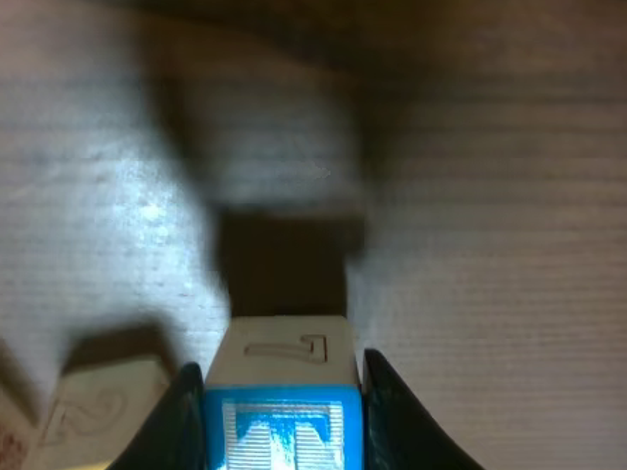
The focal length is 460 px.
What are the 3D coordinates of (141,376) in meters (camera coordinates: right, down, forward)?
(-0.044, 0.036, 0.114)

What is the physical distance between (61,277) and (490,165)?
9.7cm

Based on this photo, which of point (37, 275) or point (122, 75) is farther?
point (37, 275)

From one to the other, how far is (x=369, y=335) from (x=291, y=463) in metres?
0.045

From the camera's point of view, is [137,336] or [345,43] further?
[137,336]

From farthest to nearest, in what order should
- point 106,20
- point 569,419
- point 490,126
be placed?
point 569,419
point 490,126
point 106,20

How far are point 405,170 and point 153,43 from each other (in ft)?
0.179

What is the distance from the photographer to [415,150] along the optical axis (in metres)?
0.095

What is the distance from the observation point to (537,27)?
8.5cm

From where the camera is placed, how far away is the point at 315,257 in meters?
0.106

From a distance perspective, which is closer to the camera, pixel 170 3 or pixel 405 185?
pixel 170 3

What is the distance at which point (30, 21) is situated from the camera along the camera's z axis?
72mm

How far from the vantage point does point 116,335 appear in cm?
11.1

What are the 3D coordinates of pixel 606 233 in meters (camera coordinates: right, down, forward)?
(0.068, 0.000, 0.113)

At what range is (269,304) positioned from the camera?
0.367 ft

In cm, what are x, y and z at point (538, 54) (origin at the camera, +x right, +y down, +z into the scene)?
(4.1, -3.3, 8.7)

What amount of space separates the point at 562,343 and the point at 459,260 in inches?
1.83

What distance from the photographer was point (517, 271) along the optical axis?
0.381 feet

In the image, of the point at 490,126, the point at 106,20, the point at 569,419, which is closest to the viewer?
the point at 106,20

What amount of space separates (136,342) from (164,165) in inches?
1.99

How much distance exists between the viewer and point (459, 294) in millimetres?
118

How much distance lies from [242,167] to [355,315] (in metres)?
0.049

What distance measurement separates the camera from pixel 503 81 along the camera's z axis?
89 millimetres
